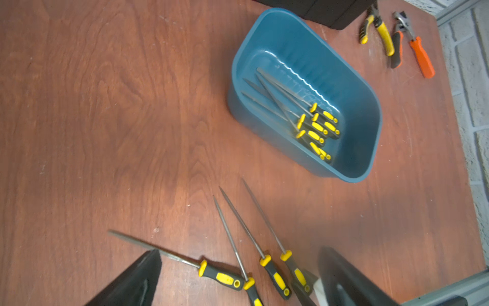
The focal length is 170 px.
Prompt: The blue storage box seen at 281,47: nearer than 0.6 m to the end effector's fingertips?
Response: yes

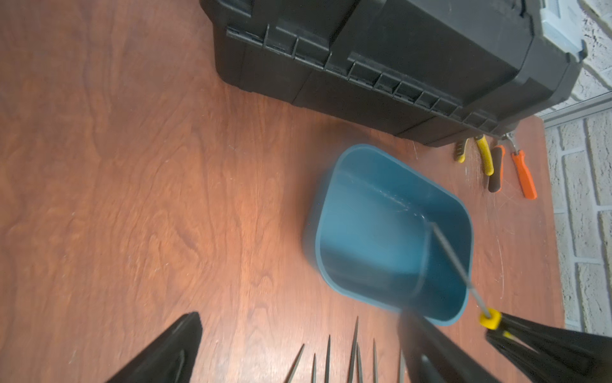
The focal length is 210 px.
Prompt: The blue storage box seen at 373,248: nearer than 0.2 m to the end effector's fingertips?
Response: no

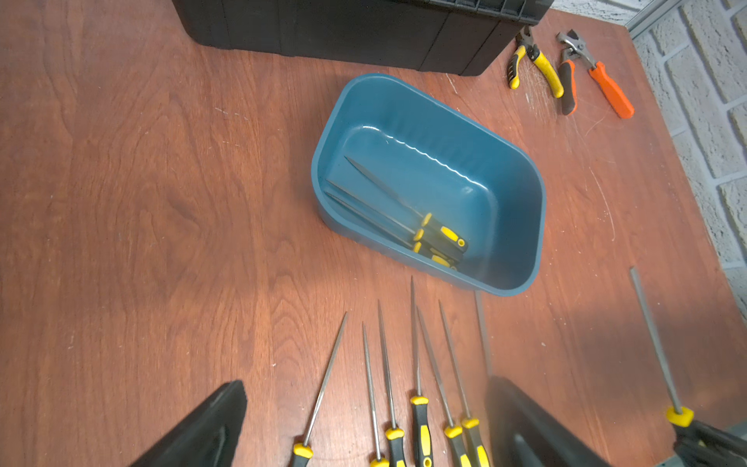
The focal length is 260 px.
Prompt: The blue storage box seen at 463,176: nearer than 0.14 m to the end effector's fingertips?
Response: no

